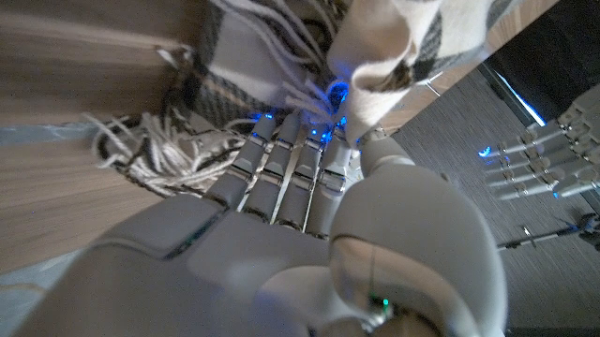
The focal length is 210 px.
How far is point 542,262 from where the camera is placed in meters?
1.37

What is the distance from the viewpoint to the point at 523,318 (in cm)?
150.9

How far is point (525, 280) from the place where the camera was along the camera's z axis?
1.44 meters

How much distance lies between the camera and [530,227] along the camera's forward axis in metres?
1.35

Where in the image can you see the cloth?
(394, 37)
